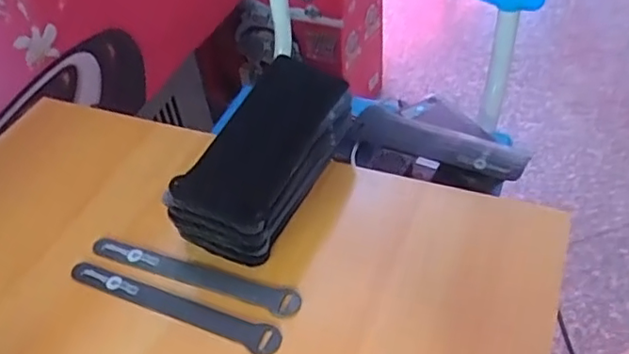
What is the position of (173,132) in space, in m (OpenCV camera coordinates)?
(-0.153, -0.049, 0.659)

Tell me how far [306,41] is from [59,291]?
103.3cm

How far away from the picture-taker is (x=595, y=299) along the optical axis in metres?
1.115

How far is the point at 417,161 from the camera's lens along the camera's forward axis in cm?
69.5

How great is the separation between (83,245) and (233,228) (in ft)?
0.588

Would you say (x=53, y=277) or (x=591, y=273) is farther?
(x=591, y=273)

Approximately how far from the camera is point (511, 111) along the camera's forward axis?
1.631 metres

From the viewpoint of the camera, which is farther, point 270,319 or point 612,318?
point 612,318

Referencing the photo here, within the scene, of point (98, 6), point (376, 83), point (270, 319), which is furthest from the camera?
point (376, 83)

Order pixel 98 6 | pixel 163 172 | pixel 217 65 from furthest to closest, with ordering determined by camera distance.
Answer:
1. pixel 217 65
2. pixel 98 6
3. pixel 163 172

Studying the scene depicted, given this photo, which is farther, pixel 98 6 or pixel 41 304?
pixel 98 6

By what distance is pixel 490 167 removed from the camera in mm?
675

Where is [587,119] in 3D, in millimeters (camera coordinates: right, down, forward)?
(781, -166, 1740)

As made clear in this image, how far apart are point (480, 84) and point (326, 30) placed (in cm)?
59.2

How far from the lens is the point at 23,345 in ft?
1.634

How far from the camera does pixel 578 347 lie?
1.032 metres

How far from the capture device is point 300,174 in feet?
1.709

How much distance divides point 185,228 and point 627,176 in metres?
1.283

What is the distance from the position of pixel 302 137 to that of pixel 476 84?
1.304 m

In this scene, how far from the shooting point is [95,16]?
1.028m

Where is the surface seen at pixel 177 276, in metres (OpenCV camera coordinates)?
(-0.119, 0.086, 0.527)

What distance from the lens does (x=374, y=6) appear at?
58.21 inches

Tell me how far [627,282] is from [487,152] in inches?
25.73
